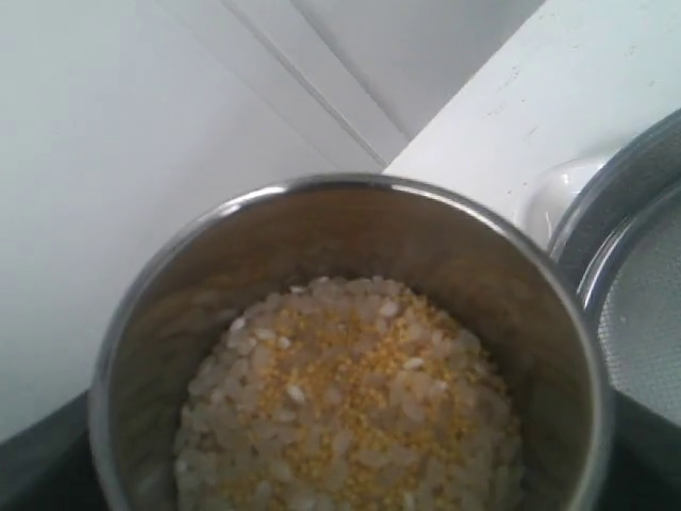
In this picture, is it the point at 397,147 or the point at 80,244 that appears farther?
the point at 397,147

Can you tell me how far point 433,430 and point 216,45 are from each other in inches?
29.02

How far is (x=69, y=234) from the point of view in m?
0.764

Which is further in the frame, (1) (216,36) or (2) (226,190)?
(2) (226,190)

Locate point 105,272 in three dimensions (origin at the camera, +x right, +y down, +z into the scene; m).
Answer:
(-0.363, 0.063, 0.821)

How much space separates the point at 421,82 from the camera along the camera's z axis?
93.3cm

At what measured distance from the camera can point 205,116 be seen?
774 millimetres

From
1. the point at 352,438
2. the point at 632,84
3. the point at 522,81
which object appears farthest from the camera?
the point at 522,81

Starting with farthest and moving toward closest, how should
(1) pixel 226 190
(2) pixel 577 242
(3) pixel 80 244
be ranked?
1. (1) pixel 226 190
2. (3) pixel 80 244
3. (2) pixel 577 242

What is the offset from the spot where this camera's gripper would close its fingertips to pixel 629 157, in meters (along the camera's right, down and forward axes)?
(0.129, -0.066, 0.119)

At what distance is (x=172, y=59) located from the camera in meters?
0.711

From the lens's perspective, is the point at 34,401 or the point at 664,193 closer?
the point at 664,193

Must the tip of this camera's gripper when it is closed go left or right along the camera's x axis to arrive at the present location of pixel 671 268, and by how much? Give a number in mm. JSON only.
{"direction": "right", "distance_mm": 153}

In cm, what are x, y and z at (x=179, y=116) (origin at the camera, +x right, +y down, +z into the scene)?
(-23.0, -16.5, 75.5)

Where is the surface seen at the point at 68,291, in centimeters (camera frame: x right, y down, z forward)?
(-41.3, 9.1, 80.7)

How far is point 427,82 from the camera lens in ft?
3.075

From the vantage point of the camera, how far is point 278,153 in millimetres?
872

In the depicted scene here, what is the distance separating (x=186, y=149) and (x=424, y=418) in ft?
2.490

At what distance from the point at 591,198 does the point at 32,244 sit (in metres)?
0.747

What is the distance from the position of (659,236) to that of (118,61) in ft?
2.126

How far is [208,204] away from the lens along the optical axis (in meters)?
0.850

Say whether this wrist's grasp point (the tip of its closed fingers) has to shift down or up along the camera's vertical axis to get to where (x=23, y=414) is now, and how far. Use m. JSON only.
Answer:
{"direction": "down", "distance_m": 0.273}

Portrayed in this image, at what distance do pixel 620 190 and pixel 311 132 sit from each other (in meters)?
0.681

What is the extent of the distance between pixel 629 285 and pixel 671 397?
2.17 inches

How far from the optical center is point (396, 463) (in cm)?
7.0

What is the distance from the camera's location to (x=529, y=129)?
0.347m

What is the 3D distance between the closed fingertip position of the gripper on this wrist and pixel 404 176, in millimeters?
288
